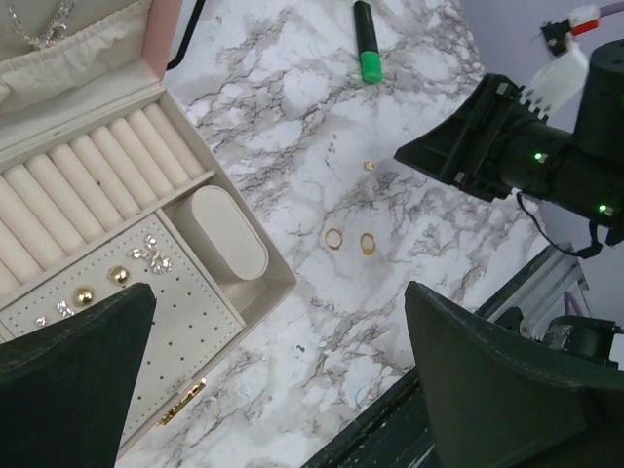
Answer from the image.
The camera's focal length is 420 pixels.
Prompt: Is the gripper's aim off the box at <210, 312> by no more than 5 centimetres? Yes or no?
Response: No

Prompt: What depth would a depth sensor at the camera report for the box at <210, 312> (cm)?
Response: Approx. 27.5 centimetres

